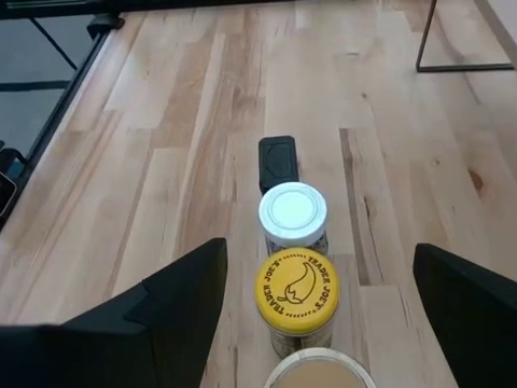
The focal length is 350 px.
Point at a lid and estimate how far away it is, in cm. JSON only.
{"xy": [296, 281], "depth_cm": 19.5}
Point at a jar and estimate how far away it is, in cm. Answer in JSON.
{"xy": [318, 366], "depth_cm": 16.8}
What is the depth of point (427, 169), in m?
0.377
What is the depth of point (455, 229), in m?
0.333
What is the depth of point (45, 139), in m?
0.439
